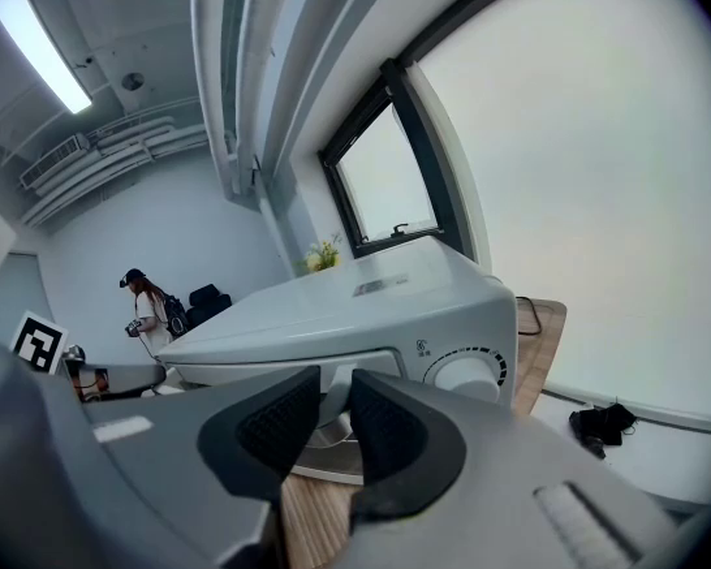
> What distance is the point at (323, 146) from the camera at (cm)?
129.6
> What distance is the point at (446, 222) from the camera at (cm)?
80.9
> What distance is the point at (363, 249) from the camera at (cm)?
149.0
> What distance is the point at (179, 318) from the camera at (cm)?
165.1
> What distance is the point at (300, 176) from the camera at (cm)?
132.2
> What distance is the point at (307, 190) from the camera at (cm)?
136.2
